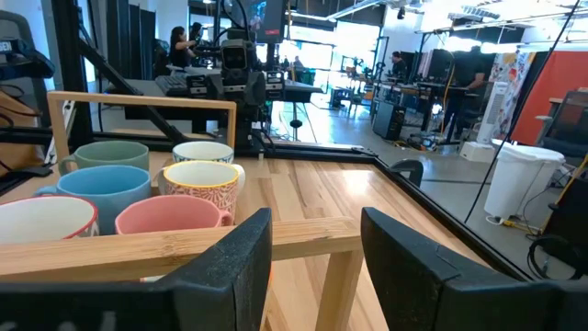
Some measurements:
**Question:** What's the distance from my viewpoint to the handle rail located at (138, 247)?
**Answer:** 0.13 meters

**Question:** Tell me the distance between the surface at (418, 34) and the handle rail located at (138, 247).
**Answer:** 5.45 meters

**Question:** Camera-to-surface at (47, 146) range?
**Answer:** 0.68 meters

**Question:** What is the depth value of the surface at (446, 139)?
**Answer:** 4.44 meters

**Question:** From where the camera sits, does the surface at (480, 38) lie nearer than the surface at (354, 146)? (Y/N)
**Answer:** N

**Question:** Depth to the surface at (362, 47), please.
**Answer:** 4.69 meters

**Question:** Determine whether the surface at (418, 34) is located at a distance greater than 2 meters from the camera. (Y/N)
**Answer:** Y

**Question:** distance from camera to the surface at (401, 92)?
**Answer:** 4.40 meters

